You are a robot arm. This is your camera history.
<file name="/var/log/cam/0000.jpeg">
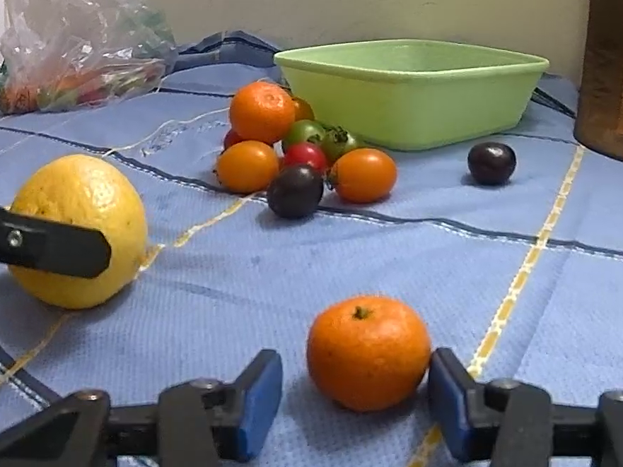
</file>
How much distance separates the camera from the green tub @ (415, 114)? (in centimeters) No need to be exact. 31 cm
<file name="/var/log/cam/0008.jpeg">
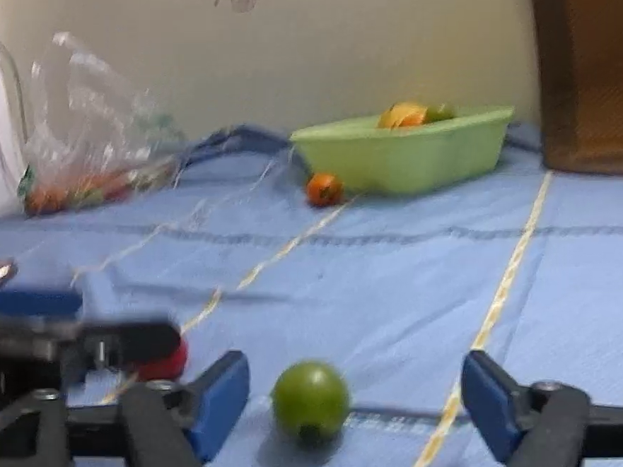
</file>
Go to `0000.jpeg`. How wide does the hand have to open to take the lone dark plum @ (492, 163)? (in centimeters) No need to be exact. 3 cm
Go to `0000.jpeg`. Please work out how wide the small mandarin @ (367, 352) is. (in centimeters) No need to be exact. 3 cm
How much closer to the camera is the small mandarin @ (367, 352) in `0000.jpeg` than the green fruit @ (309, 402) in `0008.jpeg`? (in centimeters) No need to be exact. 4 cm
